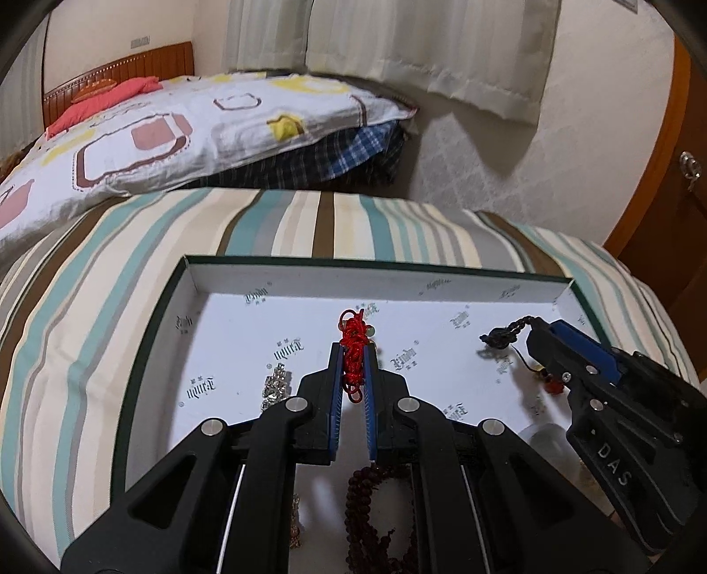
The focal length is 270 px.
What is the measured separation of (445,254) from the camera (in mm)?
239

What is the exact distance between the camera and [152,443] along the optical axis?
9.6 centimetres

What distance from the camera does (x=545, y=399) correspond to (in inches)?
5.98

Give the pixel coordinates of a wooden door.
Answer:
(681, 177)

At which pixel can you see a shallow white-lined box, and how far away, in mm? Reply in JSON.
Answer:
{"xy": [190, 283], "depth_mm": 165}

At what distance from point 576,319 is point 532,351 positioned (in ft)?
0.41

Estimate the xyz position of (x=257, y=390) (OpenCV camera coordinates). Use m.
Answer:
(-0.054, 0.059, 0.139)

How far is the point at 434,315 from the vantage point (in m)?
0.19

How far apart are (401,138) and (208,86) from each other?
0.78 metres

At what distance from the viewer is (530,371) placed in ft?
0.55

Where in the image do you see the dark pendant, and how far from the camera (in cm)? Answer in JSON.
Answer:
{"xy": [499, 339], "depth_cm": 16.4}

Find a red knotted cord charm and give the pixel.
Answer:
(354, 336)

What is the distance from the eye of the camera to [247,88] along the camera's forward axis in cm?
58.1

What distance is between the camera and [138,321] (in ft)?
0.50

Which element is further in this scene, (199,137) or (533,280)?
(199,137)

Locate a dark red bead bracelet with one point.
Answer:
[376,508]

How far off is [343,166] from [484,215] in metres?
0.43

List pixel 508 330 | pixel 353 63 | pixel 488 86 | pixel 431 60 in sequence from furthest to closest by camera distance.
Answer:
pixel 353 63 > pixel 431 60 > pixel 488 86 > pixel 508 330

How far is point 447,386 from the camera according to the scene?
15.6cm

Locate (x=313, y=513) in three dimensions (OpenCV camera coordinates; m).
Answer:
(-0.020, 0.111, 0.097)

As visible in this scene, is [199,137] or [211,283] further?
[199,137]

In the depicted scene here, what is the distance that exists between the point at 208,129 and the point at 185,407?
1.745 feet
